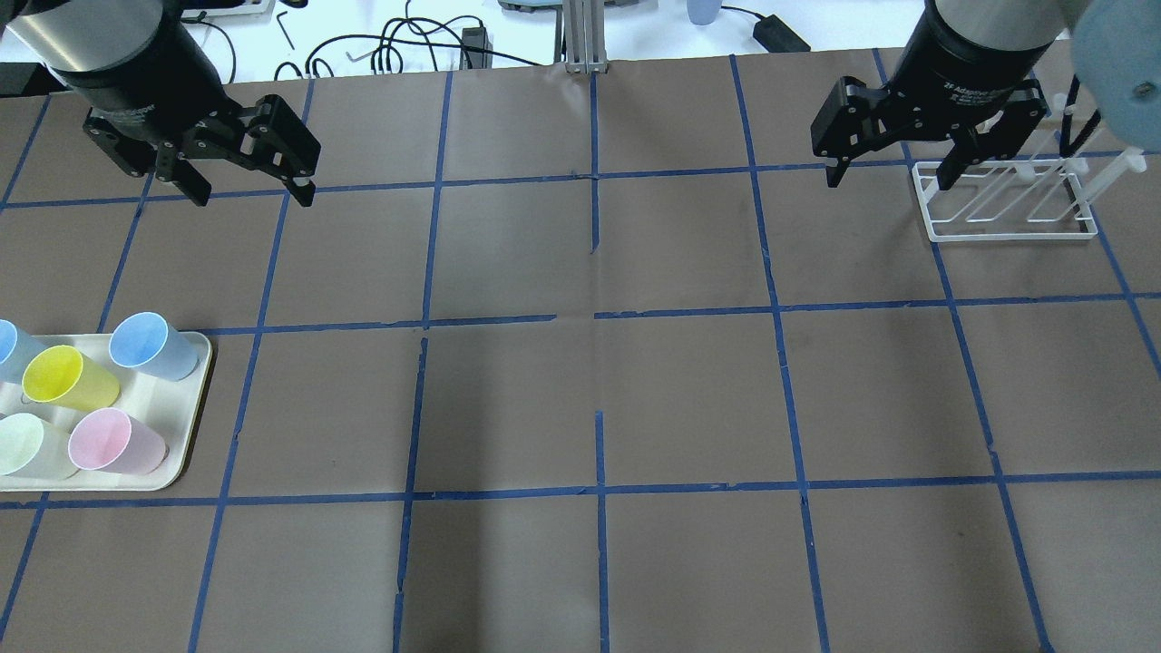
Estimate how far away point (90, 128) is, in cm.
44.1
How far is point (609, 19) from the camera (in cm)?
123.1
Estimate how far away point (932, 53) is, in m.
0.39
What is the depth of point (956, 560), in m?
0.73
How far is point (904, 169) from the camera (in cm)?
95.4
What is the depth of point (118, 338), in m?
0.83
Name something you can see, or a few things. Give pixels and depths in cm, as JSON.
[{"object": "black desk power brick", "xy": [769, 31], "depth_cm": 115.9}, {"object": "cream plastic cup", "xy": [31, 446], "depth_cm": 77.3}, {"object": "pink plastic cup", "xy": [110, 439], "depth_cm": 80.7}, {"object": "black allen key", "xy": [282, 14], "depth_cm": 129.1}, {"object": "blue cup on desk", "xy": [700, 12], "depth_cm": 117.6}, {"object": "aluminium frame post", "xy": [584, 20], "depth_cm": 97.0}]
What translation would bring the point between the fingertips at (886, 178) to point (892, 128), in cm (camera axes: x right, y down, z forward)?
-3.2, -1.8, -7.7
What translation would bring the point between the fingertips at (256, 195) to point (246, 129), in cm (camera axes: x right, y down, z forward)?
4.1, -2.7, -9.3
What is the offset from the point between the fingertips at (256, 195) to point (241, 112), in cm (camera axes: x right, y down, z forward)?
3.9, -3.8, -9.5
